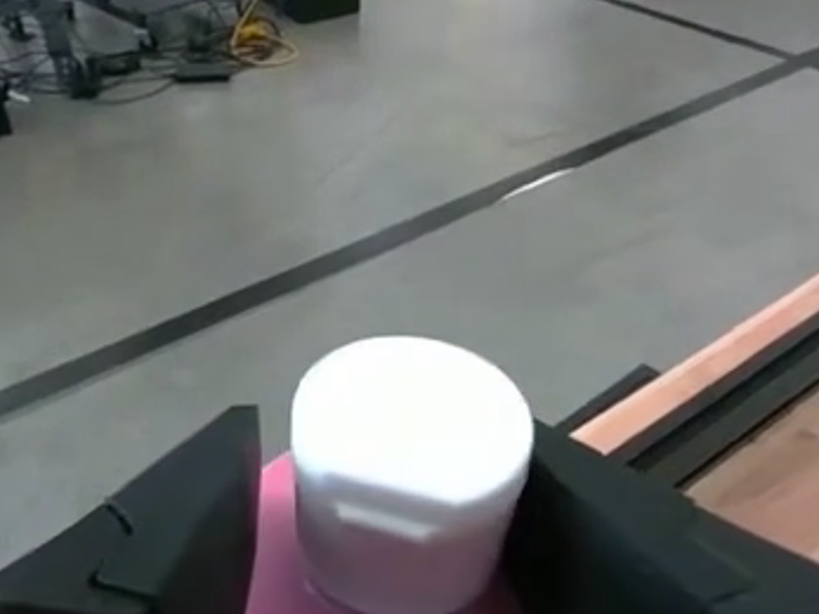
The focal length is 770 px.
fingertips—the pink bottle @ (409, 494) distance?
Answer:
Distance from the fingertips to the pink bottle @ (409, 494): 1.2 inches.
